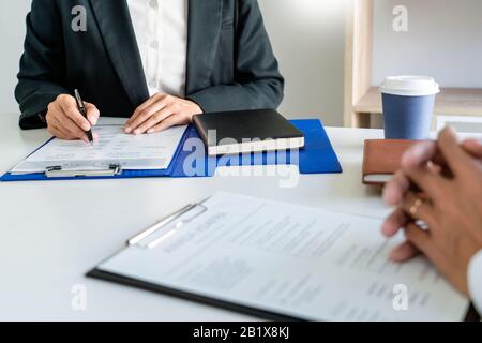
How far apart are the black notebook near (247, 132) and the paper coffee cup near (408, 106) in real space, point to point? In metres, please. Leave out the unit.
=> 0.224
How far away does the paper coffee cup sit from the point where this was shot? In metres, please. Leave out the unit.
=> 1.207
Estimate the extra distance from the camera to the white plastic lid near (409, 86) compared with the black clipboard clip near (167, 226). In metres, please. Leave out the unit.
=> 0.221
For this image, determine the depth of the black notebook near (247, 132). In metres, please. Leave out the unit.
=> 1.259
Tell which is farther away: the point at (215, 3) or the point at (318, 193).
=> point at (215, 3)
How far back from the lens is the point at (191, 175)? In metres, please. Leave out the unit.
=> 1.167
